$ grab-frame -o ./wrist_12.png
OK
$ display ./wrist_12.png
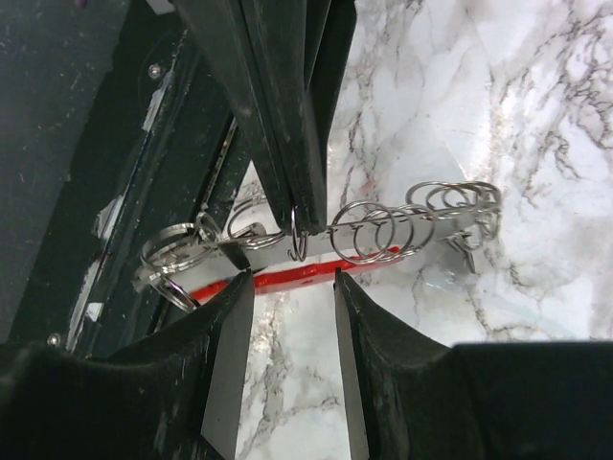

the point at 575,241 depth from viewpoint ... 9.4 inches
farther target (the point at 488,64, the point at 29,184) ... The point at 29,184
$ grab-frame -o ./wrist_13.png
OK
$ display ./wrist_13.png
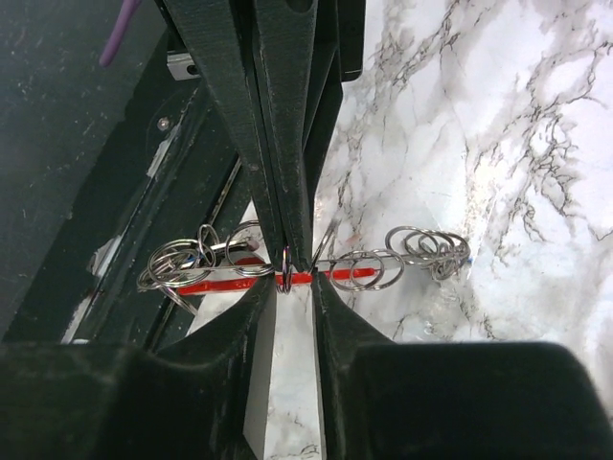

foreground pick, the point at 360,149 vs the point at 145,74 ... The point at 360,149
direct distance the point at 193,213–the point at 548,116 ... 11.5 inches
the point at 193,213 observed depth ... 12.6 inches
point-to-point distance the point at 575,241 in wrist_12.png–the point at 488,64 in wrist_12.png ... 5.2 inches
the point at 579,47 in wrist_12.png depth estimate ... 9.7 inches
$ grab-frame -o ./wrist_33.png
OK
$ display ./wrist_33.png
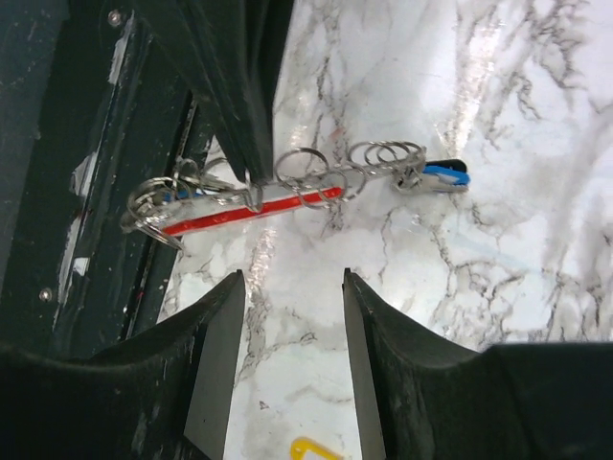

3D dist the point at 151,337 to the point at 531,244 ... 10.0 inches
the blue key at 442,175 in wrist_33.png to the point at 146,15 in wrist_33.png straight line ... 8.2 inches
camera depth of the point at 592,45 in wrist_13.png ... 11.4 inches
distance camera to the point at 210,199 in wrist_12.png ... 11.8 inches
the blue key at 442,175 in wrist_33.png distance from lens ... 10.1 inches
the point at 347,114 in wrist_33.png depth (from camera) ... 10.7 inches
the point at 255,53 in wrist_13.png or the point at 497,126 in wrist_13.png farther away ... The point at 497,126 in wrist_13.png
